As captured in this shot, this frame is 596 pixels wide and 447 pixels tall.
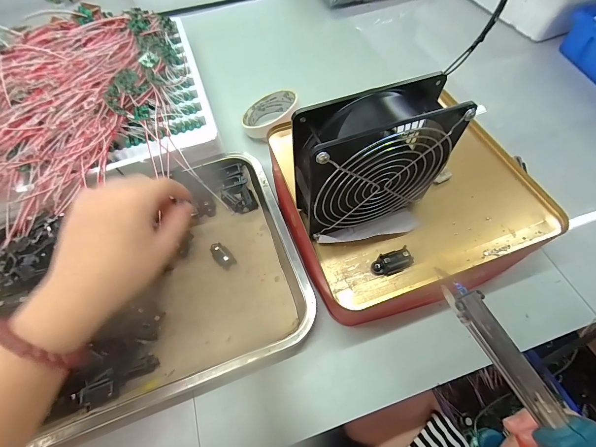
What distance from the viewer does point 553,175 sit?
0.580 meters

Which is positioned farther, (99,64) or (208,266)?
(99,64)

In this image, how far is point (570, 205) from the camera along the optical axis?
557 mm

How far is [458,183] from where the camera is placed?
0.982 feet

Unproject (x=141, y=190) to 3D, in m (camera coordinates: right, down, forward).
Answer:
(-0.119, -0.025, 0.218)

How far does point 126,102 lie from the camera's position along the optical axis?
0.376 metres

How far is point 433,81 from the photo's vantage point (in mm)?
209

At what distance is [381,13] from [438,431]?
2.509ft

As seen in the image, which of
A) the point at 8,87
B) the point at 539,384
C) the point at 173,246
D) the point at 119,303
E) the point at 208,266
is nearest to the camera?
the point at 539,384

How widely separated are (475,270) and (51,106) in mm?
516

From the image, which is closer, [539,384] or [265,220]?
[539,384]

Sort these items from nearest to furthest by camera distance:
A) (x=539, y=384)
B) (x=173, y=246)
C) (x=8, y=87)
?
(x=539, y=384) < (x=173, y=246) < (x=8, y=87)

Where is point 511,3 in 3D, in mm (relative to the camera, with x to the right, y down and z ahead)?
(387, -399, 520)

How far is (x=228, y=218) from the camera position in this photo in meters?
0.363

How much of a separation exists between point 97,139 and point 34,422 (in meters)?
0.299

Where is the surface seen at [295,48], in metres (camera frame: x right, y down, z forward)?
(-0.005, -0.370, 0.608)

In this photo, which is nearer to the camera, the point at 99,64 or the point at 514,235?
the point at 514,235

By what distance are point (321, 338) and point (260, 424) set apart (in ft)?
0.321

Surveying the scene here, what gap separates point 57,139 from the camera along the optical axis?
0.349 meters

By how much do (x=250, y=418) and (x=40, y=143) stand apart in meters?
0.395

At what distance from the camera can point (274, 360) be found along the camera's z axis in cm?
27.9

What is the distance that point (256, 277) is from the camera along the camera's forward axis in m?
0.324

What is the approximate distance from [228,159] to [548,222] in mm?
360
